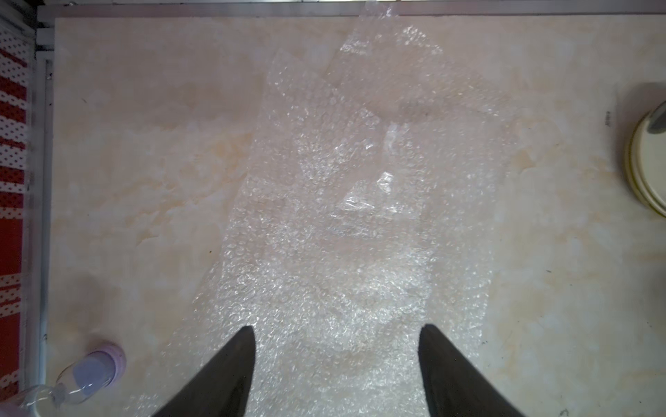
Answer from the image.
From the hand's current position, the lilac hourglass at <90, 376> is to the left.
Only counting the approach direction, the lilac hourglass at <90, 376> is forward of the fingertip plane by three inches.
